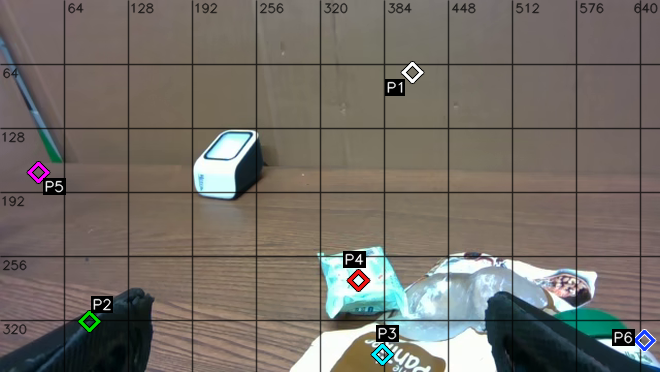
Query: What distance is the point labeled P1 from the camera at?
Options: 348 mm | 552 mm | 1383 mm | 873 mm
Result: 552 mm
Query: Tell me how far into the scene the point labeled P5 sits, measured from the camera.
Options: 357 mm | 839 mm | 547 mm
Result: 839 mm
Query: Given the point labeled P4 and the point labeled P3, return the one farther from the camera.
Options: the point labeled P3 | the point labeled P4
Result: the point labeled P4
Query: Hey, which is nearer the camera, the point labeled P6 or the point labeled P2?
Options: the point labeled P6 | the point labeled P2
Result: the point labeled P2
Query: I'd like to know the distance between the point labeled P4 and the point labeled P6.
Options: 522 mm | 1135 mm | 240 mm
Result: 240 mm
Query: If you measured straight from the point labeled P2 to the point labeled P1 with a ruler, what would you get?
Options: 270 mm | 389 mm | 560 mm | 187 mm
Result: 560 mm
